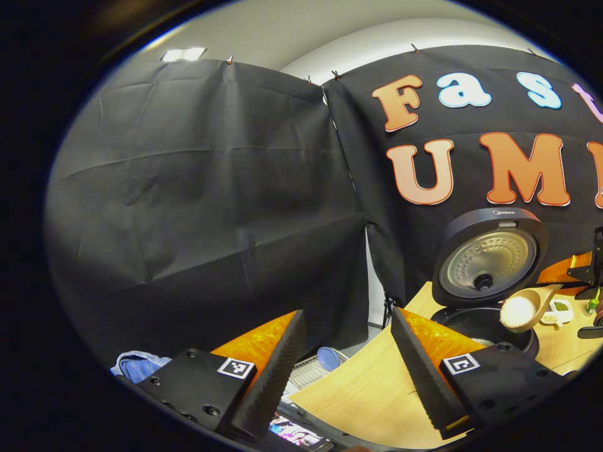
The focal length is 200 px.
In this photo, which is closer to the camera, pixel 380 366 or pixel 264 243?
pixel 380 366

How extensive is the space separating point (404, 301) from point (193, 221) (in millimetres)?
1285

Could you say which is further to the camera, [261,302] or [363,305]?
[363,305]

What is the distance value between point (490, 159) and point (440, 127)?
271 mm

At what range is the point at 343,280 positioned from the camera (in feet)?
3.361

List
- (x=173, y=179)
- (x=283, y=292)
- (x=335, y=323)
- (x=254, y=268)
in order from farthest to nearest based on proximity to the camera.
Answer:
(x=335, y=323) > (x=283, y=292) > (x=254, y=268) > (x=173, y=179)

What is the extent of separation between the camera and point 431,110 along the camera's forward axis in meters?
0.597

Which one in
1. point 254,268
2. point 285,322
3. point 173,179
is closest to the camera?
point 285,322

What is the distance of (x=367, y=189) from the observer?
102.2 centimetres

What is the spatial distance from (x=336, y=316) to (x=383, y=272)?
0.421 m

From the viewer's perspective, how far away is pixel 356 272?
1099mm

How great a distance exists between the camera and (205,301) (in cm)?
52.1

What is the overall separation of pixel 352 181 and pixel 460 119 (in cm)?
68.8

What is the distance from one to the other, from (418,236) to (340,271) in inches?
17.61

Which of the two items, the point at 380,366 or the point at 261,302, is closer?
the point at 380,366

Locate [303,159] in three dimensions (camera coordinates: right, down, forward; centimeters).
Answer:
(-0.2, -32.6, 83.1)

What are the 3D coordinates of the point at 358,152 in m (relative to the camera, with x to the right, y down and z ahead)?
(0.296, -0.458, 0.987)

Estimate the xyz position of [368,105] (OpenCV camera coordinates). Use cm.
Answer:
(32.2, -74.8, 86.2)

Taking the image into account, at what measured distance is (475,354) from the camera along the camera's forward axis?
0.148ft

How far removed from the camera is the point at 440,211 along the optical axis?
0.714m

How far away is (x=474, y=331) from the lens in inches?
11.35

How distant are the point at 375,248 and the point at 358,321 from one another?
0.591 meters

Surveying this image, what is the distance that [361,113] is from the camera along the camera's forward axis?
0.924 metres
